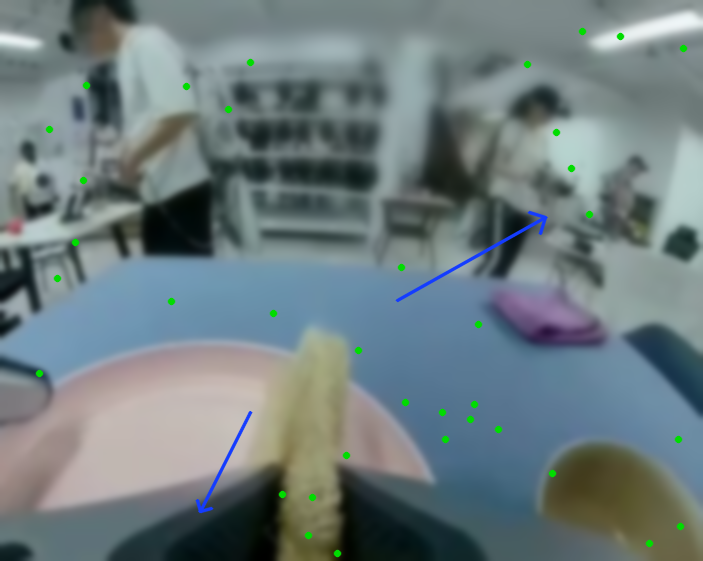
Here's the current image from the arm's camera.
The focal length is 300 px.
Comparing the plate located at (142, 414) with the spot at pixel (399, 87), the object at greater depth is the spot at pixel (399, 87).
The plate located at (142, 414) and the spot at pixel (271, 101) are 343.5 centimetres apart.
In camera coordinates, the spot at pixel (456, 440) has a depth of 18.3 centimetres.
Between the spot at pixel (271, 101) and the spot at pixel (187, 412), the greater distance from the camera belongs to the spot at pixel (271, 101).
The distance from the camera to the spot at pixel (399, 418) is 19.8 centimetres.
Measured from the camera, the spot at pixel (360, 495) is 7.3 centimetres away.
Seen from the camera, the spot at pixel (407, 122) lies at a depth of 440.3 centimetres.
